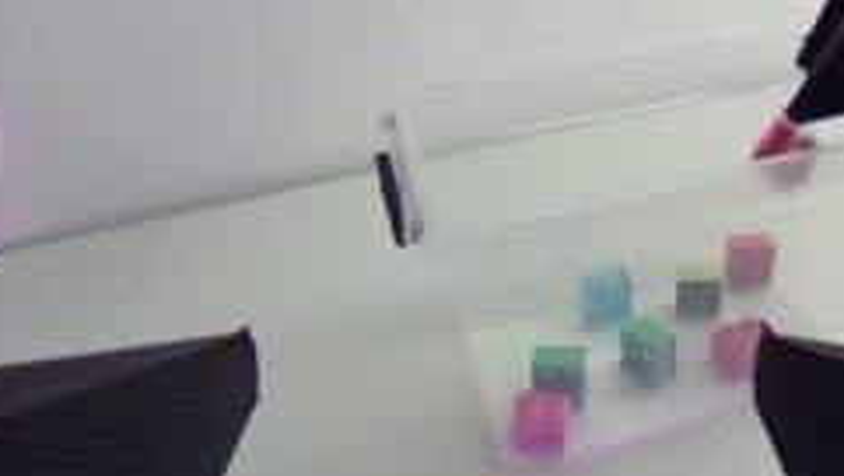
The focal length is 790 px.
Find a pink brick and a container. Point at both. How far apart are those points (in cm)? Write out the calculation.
Pink brick: pixel (541, 411), depth ≈ 42.5 cm
Container: pixel (572, 169), depth ≈ 51.8 cm
Offset across the image ≈ 13.4 cm
Depth offset = 51.8 - 42.5 = 9.3 cm
Straight-line distance = √(offset across the image² + depth offset²) = √(13.4² + 9.3²) = 16.3 cm
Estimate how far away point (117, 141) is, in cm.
70.3
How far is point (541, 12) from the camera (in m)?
0.786
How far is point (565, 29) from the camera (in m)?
0.801
